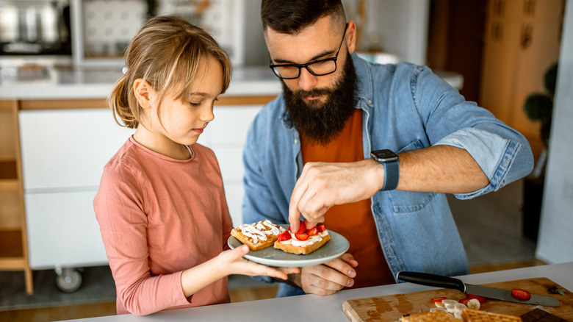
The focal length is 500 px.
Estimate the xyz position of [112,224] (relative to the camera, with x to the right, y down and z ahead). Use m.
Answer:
(-0.38, 0.14, 1.09)

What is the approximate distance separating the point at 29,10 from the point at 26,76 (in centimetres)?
176

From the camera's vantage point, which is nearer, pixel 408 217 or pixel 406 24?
pixel 408 217

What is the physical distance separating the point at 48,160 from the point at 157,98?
1.89 m

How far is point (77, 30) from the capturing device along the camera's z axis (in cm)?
405

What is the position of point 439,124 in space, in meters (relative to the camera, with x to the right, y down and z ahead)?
(0.44, -0.11, 1.45)

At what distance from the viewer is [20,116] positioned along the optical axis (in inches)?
106

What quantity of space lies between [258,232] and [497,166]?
57 centimetres

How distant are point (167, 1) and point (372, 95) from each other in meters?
3.62

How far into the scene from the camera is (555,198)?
3.26 m

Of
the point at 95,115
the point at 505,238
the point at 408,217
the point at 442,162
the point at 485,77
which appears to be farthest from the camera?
the point at 485,77

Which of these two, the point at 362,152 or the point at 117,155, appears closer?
the point at 117,155

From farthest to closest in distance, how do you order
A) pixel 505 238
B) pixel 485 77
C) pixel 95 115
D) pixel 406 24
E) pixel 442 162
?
pixel 485 77
pixel 406 24
pixel 505 238
pixel 95 115
pixel 442 162

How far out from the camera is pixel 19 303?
9.05 ft

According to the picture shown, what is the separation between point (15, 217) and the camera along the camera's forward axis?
3.00m

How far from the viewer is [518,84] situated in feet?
20.9

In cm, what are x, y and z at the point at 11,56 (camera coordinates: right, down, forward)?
(-252, -95, 457)

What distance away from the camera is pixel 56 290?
2932 mm

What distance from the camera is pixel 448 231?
5.16ft

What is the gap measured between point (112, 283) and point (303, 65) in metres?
2.16

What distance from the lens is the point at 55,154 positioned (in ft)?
9.17

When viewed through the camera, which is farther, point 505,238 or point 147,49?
point 505,238

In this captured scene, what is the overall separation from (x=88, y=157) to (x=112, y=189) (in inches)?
74.1
